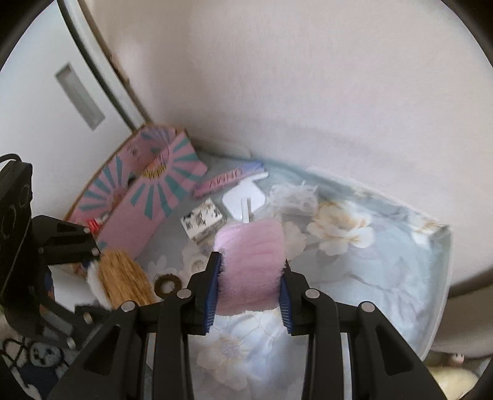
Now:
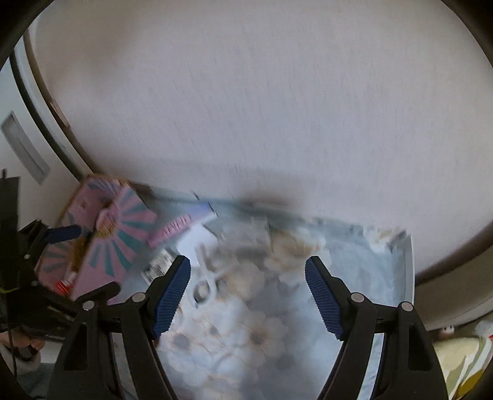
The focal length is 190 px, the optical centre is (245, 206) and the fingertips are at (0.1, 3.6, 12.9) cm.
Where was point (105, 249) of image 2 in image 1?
[148, 189]
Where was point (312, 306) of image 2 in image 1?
[347, 282]
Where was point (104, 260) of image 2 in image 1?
[146, 201]
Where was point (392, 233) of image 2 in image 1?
[436, 225]
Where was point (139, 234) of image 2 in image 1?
[186, 182]
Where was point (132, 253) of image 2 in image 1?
[175, 199]
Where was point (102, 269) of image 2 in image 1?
[141, 209]
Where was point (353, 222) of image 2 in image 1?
[400, 204]
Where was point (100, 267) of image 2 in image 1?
[139, 206]
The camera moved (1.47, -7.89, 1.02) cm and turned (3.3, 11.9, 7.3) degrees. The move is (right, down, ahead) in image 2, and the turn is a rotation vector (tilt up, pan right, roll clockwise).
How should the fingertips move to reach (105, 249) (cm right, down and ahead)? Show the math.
In image 1: (148, 189)
Lens distortion: too large to triangulate
Depth ≈ 24.2 cm
Right of the camera ≈ -22.8 cm
Down from the camera ≈ 6.9 cm
From the fingertips = (right, down, depth) - fingertips = (-22.8, 6.9, 24.2) - (0.1, 3.6, 12.9) = (-22.9, 3.3, 11.3) cm
Between the fingers? no
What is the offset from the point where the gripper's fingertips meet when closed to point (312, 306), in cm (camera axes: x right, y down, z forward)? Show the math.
In image 1: (347, 282)
Lens distortion: too large to triangulate
Depth ≈ 22.2 cm
Right of the camera ≈ 9.3 cm
Down from the camera ≈ 13.7 cm
From the fingertips = (right, down, depth) - fingertips = (9.3, 13.7, 22.2) - (0.1, 3.6, 12.9) = (9.2, 10.1, 9.3) cm
Between the fingers? no
